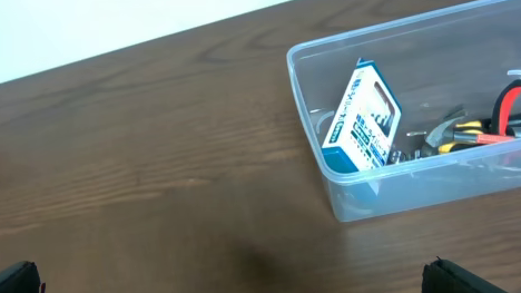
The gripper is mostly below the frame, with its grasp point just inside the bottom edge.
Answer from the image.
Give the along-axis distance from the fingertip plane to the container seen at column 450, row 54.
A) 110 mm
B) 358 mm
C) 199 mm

B

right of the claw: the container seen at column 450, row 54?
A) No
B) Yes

B

